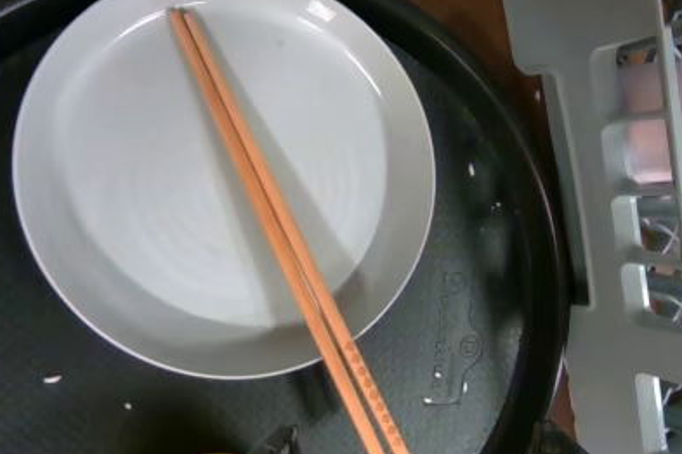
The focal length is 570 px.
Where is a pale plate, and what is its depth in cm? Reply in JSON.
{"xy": [136, 215], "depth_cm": 25.2}
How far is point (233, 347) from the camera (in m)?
0.273
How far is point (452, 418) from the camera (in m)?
0.348
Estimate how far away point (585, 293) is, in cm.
35.6
